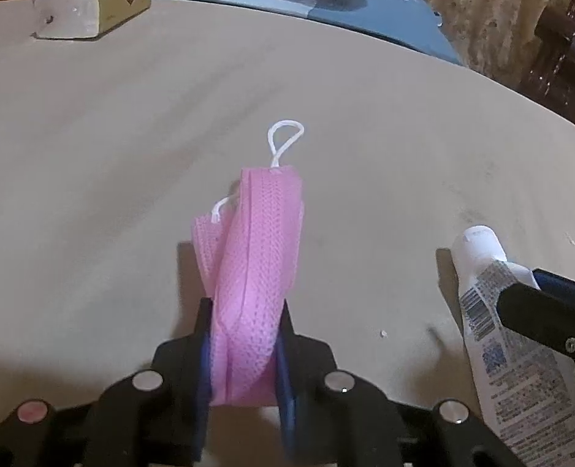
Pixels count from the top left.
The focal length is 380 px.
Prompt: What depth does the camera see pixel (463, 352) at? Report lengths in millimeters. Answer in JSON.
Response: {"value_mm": 159}

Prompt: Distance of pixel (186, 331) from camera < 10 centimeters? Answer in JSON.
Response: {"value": false}

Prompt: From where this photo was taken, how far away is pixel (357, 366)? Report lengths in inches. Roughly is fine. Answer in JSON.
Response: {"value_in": 6}

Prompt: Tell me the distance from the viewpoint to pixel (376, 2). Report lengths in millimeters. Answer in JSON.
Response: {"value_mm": 556}

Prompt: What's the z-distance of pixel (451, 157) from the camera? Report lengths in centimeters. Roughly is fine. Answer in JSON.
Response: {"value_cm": 26}

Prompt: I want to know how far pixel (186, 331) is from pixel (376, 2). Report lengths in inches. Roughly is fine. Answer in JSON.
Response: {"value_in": 25}

